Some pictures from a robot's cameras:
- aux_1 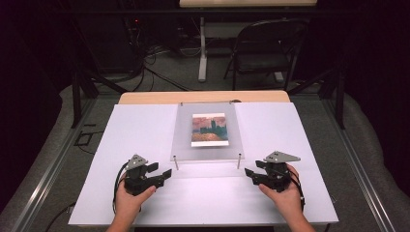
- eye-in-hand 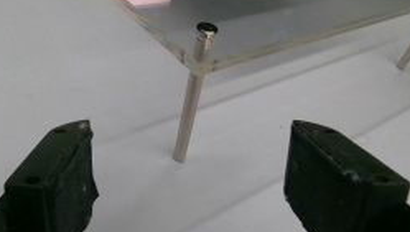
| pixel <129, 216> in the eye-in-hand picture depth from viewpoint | 148 millimetres |
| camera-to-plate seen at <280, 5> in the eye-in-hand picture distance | 173 millimetres |
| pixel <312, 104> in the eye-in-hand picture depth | 237 millimetres |
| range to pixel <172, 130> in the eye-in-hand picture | 186 millimetres |
